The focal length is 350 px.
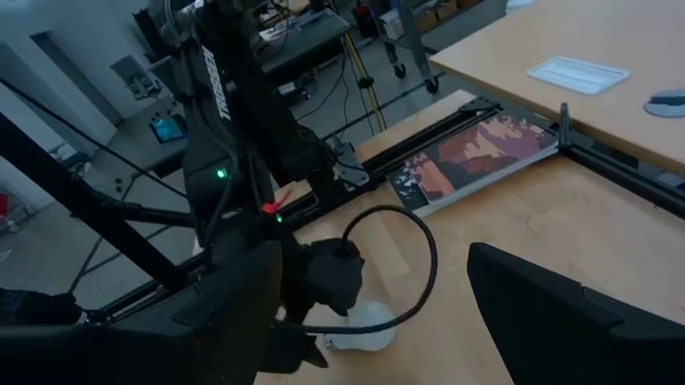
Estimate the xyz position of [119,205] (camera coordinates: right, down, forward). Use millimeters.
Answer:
(-389, 20, 600)

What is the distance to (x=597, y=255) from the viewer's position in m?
0.41

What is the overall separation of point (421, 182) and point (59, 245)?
4.50 metres

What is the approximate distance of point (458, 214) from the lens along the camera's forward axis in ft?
1.80

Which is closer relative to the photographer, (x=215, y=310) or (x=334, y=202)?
(x=215, y=310)

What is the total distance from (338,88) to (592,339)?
364.3 cm

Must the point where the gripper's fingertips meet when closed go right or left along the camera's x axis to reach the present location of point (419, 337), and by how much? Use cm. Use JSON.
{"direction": "right", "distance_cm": 8.3}

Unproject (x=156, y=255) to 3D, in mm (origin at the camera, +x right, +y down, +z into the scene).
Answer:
(-360, 117, 667)

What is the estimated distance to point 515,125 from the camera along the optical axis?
1.994 feet

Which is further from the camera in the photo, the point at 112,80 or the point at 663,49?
the point at 112,80

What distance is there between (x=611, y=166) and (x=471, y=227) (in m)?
0.21

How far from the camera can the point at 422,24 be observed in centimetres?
247.4

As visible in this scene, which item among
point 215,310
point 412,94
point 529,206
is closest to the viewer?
point 215,310

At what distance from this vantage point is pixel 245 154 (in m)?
0.34

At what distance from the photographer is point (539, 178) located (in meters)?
0.53

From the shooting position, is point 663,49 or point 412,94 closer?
point 663,49

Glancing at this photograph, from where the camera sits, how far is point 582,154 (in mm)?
514

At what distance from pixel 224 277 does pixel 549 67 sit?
2.854ft

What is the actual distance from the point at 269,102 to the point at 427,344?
1.309ft

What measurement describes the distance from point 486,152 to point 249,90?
398 mm

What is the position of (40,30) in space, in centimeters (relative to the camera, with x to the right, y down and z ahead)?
(-393.5, -213.1, 447.9)

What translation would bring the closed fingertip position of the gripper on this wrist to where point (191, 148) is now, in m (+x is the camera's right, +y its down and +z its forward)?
(-0.161, -0.064, 0.233)

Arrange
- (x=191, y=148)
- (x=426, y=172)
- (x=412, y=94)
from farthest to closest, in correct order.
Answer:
(x=412, y=94) > (x=426, y=172) > (x=191, y=148)

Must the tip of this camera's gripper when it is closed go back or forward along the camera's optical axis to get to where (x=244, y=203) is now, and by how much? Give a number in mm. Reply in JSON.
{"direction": "forward", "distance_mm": 214}

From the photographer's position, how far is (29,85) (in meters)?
4.53

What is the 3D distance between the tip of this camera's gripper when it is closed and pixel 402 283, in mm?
410

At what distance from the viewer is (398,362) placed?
417 millimetres
